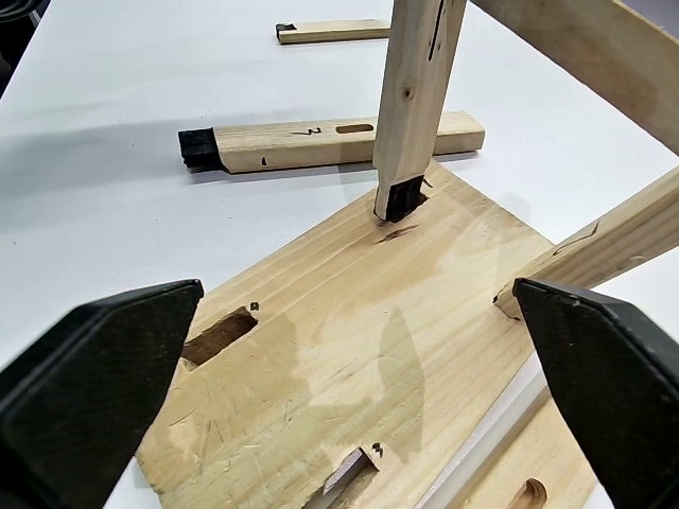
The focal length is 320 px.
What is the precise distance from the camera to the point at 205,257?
22.1cm

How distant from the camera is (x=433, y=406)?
0.151 meters

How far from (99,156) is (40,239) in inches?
3.42

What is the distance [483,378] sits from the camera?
0.525ft

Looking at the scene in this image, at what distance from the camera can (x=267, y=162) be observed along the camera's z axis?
10.32 inches

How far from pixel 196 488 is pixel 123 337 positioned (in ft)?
0.313

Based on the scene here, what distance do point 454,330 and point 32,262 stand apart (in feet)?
0.891

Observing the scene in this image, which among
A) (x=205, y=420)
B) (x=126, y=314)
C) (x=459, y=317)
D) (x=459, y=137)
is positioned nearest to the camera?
(x=126, y=314)

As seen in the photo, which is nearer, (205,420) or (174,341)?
(174,341)

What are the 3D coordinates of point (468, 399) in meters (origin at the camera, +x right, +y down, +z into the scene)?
(0.056, 0.061, 0.154)

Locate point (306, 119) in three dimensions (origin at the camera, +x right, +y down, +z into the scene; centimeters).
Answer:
(-4.2, -14.6, 30.9)

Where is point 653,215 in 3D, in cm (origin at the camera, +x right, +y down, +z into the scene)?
(10.5, -1.9, 11.0)

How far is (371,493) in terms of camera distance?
0.130 metres

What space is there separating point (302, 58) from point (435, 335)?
354mm

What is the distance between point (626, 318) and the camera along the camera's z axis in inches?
2.47

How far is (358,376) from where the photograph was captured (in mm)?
157

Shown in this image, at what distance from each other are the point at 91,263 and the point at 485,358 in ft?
0.820

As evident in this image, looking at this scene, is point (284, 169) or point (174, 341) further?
point (284, 169)

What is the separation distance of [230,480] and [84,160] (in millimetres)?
279

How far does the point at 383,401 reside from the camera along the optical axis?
0.495ft

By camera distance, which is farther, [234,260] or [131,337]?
[234,260]

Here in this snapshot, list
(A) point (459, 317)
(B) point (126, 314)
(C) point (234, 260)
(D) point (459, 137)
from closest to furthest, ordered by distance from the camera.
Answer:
(B) point (126, 314) < (A) point (459, 317) < (C) point (234, 260) < (D) point (459, 137)

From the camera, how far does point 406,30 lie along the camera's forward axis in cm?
14.6
